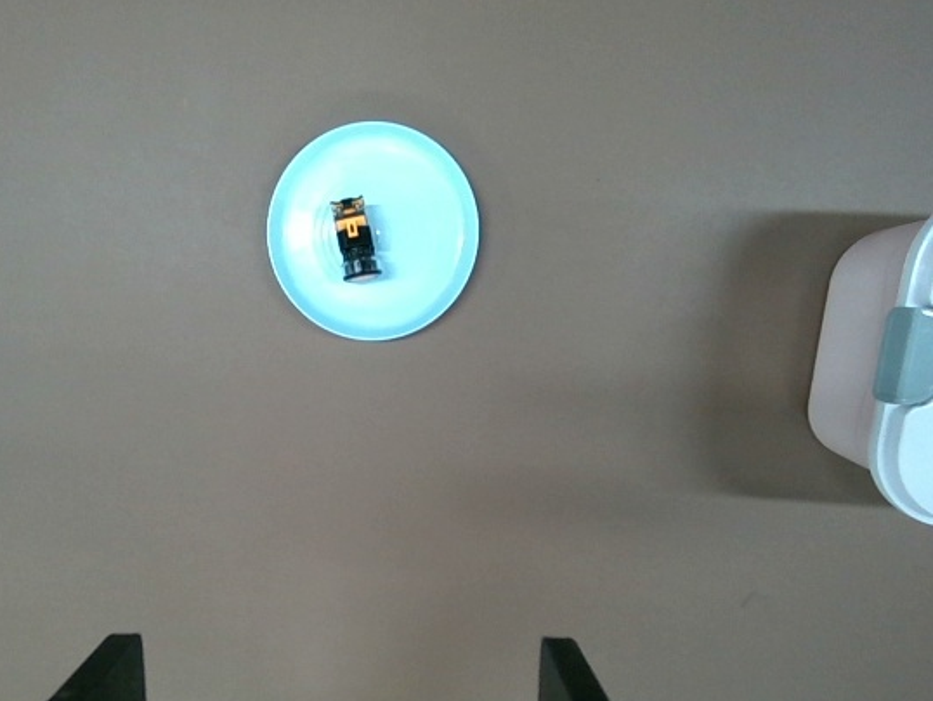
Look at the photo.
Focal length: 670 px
Input: Teleop here, how wide is the light blue plate so I can set the jaws, in centimeters?
Output: 18 cm.
Input: i need the depth for the light blue plate
I need it in centimeters.
Output: 59 cm.
